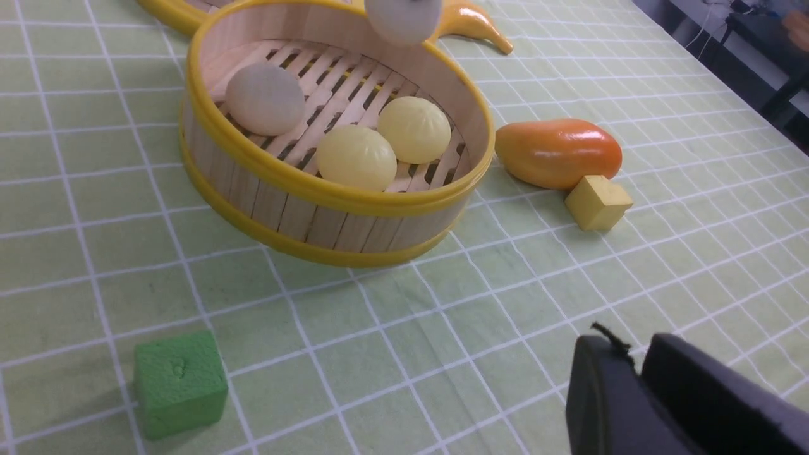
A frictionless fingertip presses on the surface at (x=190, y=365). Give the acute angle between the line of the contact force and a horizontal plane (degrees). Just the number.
89

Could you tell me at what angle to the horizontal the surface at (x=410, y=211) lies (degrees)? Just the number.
84

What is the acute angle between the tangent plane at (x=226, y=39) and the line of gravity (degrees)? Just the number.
7

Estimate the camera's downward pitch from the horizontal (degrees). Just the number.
42

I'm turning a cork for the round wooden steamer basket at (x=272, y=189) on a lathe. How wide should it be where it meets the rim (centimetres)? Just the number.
20.7

